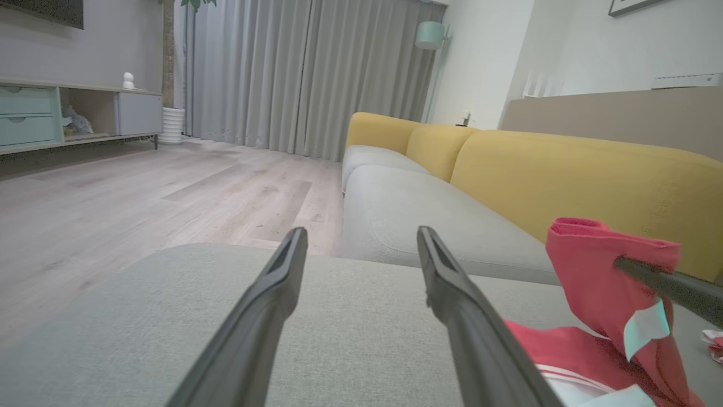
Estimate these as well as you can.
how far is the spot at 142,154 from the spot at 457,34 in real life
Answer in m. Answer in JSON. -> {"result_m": 3.12}
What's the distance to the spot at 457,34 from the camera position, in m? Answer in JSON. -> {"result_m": 2.75}
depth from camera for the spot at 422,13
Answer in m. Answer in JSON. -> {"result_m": 3.21}
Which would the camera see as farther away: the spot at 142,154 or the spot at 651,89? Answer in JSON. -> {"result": "spot at 142,154"}
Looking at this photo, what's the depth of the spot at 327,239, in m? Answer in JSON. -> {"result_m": 1.37}
